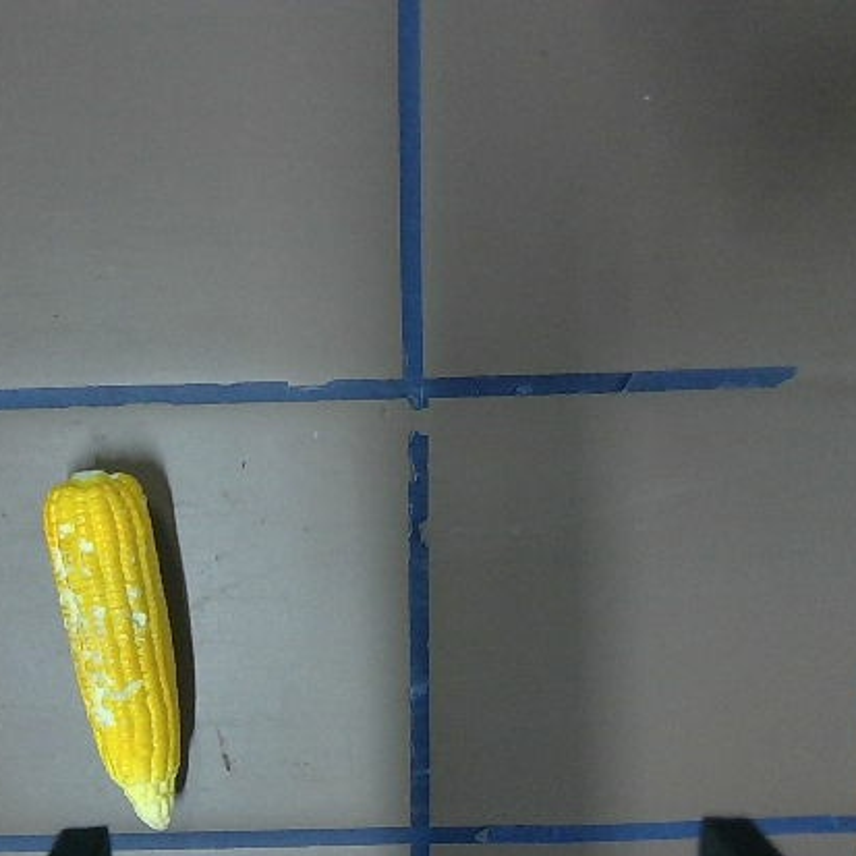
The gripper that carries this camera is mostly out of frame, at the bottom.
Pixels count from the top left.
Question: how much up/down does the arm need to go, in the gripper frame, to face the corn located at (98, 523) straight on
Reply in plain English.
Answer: Measured in the wrist cam image, the corn located at (98, 523)'s vertical distance from the end effector's aim line is 1.6 centimeters up.

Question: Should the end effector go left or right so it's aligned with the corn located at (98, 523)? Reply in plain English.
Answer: The corn located at (98, 523) lies to the gripper's left.

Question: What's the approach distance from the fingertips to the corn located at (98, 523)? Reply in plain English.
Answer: The along-axis distance from the fingertips to the corn located at (98, 523) works out to 27.8 centimeters.

